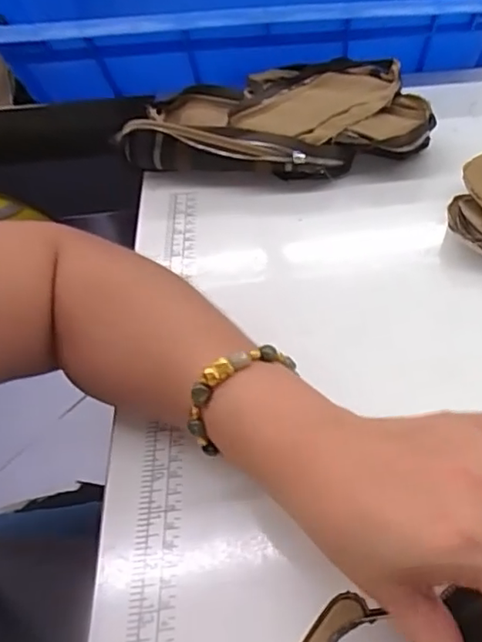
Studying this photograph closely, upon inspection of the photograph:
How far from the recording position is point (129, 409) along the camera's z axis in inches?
13.93

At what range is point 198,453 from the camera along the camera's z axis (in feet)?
1.14

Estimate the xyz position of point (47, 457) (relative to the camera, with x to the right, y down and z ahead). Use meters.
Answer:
(-0.233, 0.175, 0.777)

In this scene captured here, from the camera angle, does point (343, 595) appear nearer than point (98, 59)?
Yes

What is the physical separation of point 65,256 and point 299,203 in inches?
8.20

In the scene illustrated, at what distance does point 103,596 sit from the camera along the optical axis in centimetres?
30.4

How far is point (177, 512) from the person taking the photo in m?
0.33

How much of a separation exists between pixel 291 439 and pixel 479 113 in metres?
0.42

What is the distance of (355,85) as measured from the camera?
0.52 m

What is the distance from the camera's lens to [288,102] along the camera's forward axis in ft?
1.72

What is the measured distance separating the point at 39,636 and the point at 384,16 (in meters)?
0.58

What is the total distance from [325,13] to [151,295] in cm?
36.0

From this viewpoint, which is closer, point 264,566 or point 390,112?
point 264,566

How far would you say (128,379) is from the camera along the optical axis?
0.34 m

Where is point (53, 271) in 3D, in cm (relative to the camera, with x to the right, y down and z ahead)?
(-10.0, -2.8, 34.5)

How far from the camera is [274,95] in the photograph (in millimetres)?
520

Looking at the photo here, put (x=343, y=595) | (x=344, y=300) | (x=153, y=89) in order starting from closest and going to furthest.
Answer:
(x=343, y=595)
(x=344, y=300)
(x=153, y=89)

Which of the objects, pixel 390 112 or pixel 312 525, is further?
pixel 390 112

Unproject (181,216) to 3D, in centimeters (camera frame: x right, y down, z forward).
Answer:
(-4.2, -8.6, 47.8)

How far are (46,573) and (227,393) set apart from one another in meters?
0.20

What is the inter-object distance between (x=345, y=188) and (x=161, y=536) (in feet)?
1.02

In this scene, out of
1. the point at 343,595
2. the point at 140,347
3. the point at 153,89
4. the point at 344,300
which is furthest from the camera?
the point at 153,89

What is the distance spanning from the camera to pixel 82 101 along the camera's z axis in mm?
621
